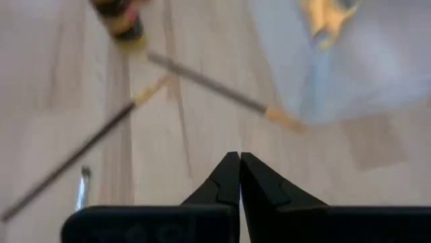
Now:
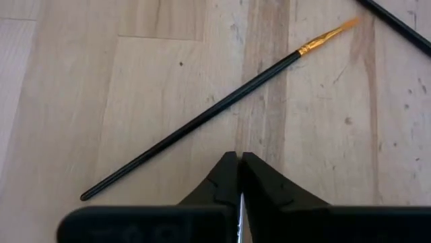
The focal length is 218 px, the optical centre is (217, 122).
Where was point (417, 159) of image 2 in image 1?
hidden
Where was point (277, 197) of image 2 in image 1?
on the gripper
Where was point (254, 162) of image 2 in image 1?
on the gripper
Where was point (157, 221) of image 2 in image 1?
on the gripper
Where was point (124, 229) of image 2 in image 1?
on the gripper
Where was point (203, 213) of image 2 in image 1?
on the gripper
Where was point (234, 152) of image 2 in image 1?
on the gripper
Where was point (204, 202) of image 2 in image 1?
on the gripper
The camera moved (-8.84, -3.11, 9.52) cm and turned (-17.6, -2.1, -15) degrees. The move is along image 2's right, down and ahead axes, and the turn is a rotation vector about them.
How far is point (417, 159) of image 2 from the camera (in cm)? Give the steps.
Match in image 1: hidden, so can't triangulate
Depth by eye ≈ 10.6 cm
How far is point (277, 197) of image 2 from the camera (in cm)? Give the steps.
Match in image 1: it moves with the camera, so can't triangulate
Depth by eye ≈ 6.2 cm
